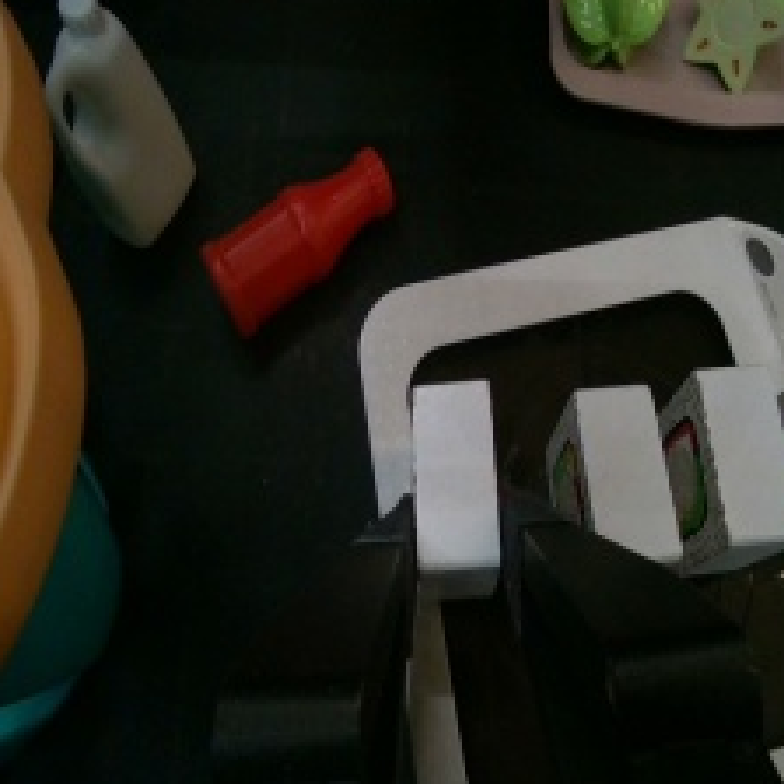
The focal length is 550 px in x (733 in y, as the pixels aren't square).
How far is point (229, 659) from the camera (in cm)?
18.7
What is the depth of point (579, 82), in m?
0.25
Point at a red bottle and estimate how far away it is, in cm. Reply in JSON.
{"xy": [292, 243], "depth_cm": 20.1}
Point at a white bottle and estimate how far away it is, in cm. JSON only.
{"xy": [124, 141], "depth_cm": 19.7}
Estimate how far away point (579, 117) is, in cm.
25.3
